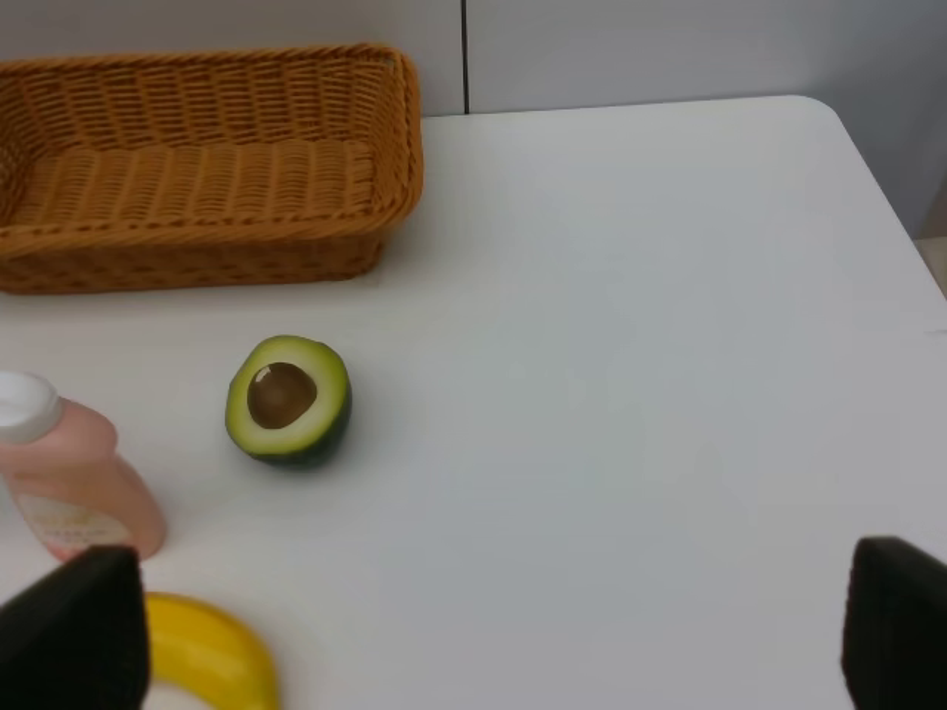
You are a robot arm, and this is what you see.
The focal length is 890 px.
Q1. How far to the side of the end effector does the pink bottle lie? Measure in millimetres. Count right as positive.
A1. -170

Q2. What depth does the camera see the pink bottle at? Measure in millimetres.
A2. 384

